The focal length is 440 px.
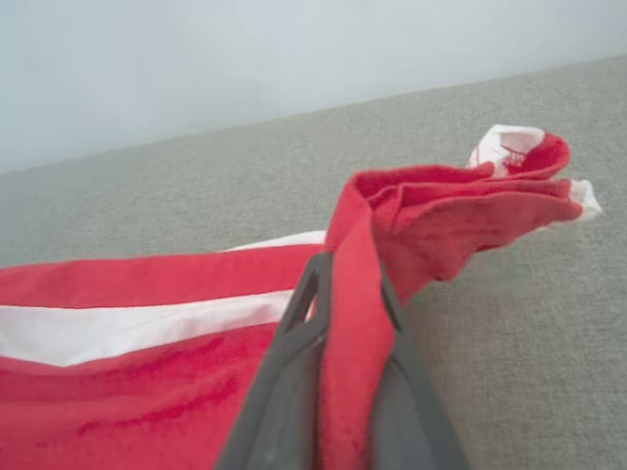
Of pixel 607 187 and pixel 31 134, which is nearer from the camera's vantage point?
pixel 607 187

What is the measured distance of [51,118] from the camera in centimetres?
63.2

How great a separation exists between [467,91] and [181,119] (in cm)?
39.7

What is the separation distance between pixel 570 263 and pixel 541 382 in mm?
63

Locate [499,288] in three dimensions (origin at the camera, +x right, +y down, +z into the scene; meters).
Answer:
(0.087, 0.025, 0.195)

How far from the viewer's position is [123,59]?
1.818 feet

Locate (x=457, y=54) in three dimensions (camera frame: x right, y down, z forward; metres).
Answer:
(0.159, -0.201, 0.475)

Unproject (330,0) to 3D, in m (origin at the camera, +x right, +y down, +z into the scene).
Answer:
(0.019, -0.247, 0.466)

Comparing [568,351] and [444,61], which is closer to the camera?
[568,351]

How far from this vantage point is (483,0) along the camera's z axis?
434 millimetres

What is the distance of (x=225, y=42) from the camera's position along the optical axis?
0.52 metres

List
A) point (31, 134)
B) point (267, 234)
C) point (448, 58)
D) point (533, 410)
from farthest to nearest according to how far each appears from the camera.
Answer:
point (31, 134) > point (448, 58) > point (267, 234) > point (533, 410)

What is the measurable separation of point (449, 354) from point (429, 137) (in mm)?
167

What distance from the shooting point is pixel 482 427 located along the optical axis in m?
0.16

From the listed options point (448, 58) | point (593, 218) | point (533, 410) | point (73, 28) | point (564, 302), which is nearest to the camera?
point (533, 410)

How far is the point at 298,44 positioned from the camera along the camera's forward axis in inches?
19.82

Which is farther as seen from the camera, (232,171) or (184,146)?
(184,146)

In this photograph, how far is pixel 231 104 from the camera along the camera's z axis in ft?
1.87

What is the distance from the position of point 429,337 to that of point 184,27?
472mm

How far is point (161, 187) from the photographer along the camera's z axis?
0.36 m

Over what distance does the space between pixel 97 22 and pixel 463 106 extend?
0.44 metres

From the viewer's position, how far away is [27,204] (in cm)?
40.6

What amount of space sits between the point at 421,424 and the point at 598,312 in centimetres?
15.3
